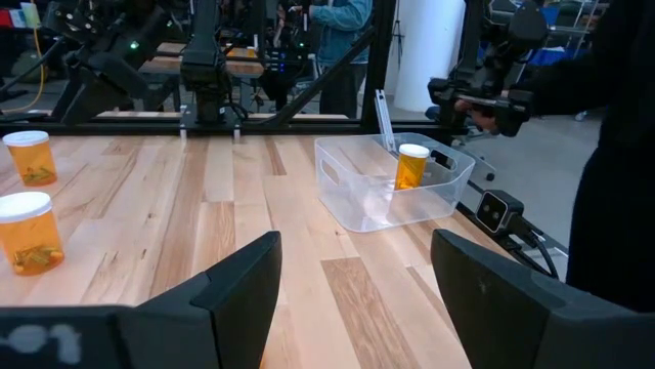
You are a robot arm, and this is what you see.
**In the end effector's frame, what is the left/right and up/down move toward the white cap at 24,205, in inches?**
11.2 left and 2.4 down

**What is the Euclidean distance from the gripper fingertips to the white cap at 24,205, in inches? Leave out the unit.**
13.4

